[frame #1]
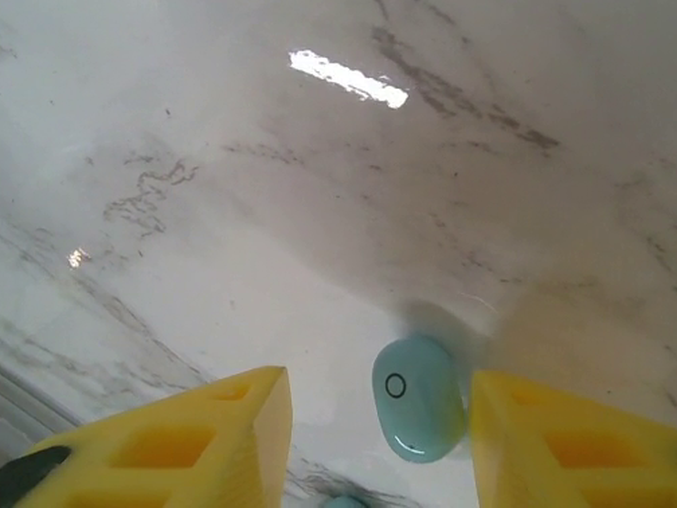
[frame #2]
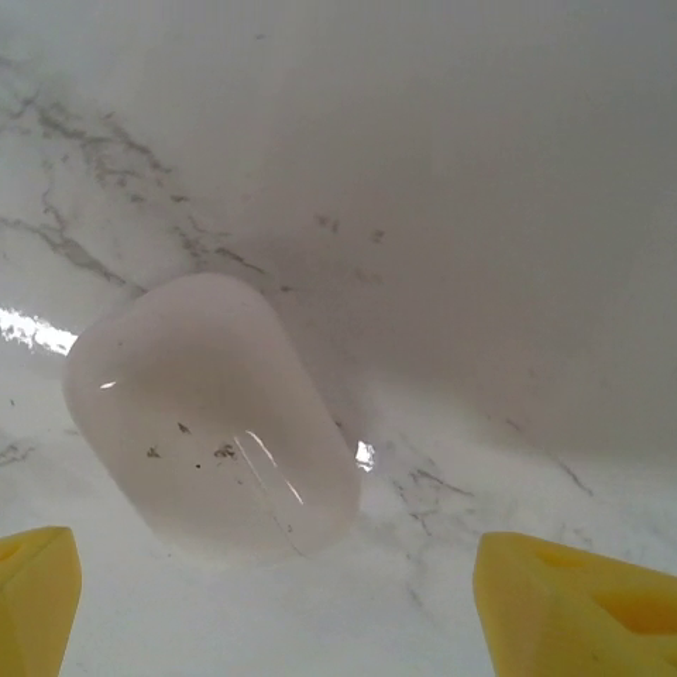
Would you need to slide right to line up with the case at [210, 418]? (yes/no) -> No.
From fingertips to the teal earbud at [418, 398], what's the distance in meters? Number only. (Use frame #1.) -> 0.007
